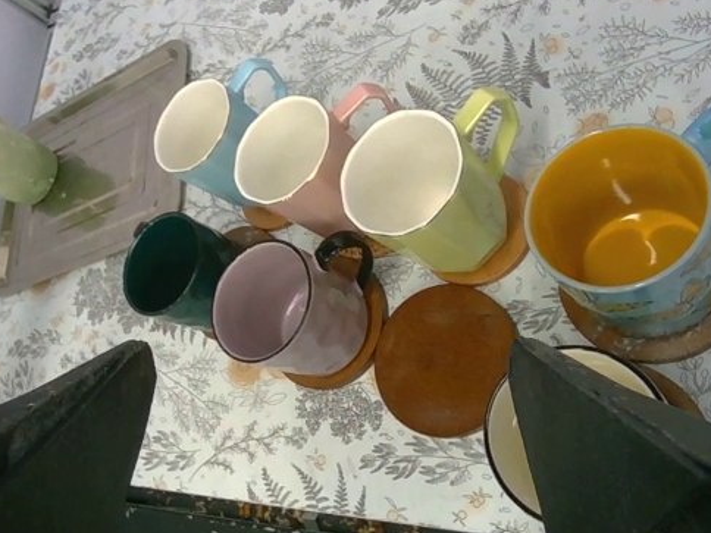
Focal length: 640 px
Prompt: Estimate the camera's range to the spot at pixel (564, 312). Give it in cm.
Response: About 42.2 cm

Prompt: Distance of the spot at pixel (112, 62) from the lens (cm)?
Response: About 83.0 cm

Prompt: Could you estimate how far the spot at pixel (140, 185) is from the camera (cm)?
Response: About 71.5 cm

Prompt: camera to the spot at pixel (203, 408) distance pls
Give it in cm.
Response: About 56.9 cm

Prompt: How far is it from the spot at pixel (65, 212) over to the spot at pixel (203, 408) (cm)?
Response: About 36.7 cm

Prompt: Let me know how far beyond the spot at pixel (294, 369) the spot at pixel (65, 212) sits along the viewing direction. Give it in cm.
Response: About 32.8 cm

